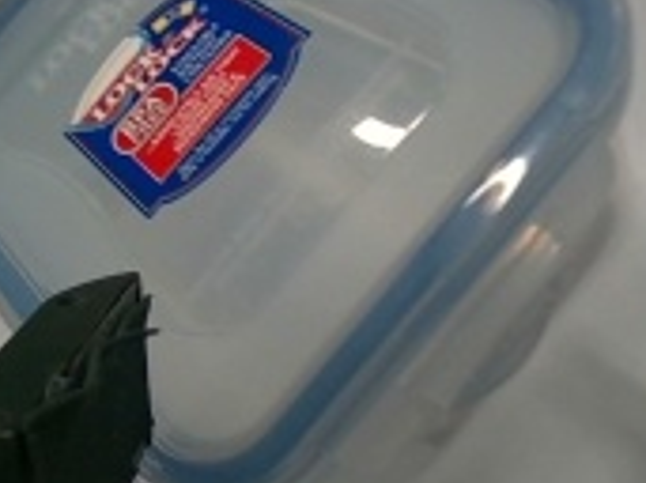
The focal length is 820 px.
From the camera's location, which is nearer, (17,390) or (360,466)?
(17,390)

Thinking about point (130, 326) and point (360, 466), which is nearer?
point (130, 326)

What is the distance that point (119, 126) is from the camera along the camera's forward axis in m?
0.14

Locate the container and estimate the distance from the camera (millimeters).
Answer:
(296,152), 117 millimeters

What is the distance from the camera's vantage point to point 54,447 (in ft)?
0.22

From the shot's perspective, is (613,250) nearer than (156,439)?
No

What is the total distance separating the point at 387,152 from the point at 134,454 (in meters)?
0.05

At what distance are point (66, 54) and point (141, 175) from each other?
0.04 meters

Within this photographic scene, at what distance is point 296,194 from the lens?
114 mm

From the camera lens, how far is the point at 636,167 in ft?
0.48

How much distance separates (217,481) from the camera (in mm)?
102

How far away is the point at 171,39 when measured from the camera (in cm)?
13.9

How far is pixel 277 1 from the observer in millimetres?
131

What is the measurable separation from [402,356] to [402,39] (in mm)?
46

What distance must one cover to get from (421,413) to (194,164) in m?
0.06

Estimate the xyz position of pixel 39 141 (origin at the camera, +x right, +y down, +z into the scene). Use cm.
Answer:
(-4.9, -1.7, 14.5)

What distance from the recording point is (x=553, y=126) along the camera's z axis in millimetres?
100

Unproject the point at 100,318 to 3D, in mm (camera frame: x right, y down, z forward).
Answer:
(-22, 8, 82)
